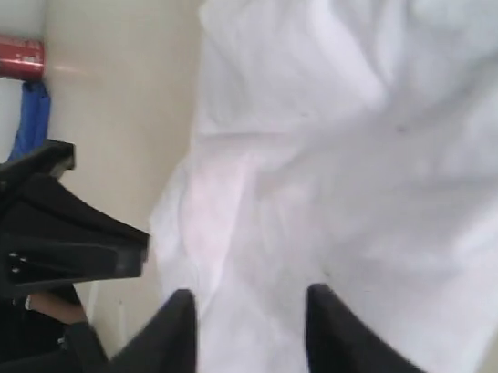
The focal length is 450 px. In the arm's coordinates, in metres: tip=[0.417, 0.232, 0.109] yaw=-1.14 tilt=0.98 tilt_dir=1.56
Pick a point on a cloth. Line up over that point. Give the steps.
Cloth: pixel (366, 163)
Where the gripper would land: (459, 287)
Gap right in the picture ≈ -0.044 m
Gap up in the picture ≈ 0.053 m
Picture right, in the arm's axes = (cos(yaw), sin(yaw)) = (cos(-1.14), sin(-1.14)) = (0.418, -0.909)
Picture up, in the arm's axes = (-sin(yaw), cos(yaw)) = (0.909, 0.418)
Move = gap right × picture right + gap up × picture up = -0.044 × (0.418, -0.909) + 0.053 × (0.909, 0.418) = (0.030, 0.062) m
Target = tip + move = (0.417, 0.232) + (0.030, 0.062) = (0.447, 0.294) m
Distance to move = √(0.030² + 0.062²) = 0.069 m
Lined up before the move (within 0.02 m)? 0.069 ≥ 0.02, so no
